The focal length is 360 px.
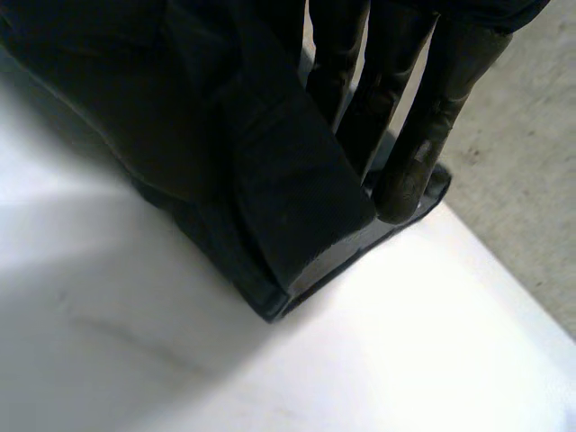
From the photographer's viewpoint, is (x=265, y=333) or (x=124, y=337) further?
(x=265, y=333)

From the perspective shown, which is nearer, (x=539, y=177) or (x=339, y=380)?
(x=339, y=380)

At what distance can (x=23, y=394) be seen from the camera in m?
0.081

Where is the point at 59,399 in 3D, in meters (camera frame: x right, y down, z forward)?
(-0.054, 0.045, 0.085)

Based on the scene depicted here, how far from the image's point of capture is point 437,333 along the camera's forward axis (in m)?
0.225

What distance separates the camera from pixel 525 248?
0.477 metres

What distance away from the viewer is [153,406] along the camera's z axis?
0.096 m

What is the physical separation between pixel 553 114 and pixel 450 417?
433mm

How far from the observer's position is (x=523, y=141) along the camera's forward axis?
0.463 meters

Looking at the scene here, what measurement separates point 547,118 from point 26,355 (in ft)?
1.830

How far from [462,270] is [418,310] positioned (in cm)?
14.8

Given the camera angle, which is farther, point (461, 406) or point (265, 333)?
point (461, 406)

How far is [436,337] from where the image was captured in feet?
0.722

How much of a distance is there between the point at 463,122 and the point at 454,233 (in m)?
0.173

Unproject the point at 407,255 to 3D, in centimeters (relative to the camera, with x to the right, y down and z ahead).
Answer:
(9.6, 3.3, 27.9)

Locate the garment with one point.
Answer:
[180, 108]

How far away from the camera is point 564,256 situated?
17.87 inches

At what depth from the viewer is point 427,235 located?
1.142 ft
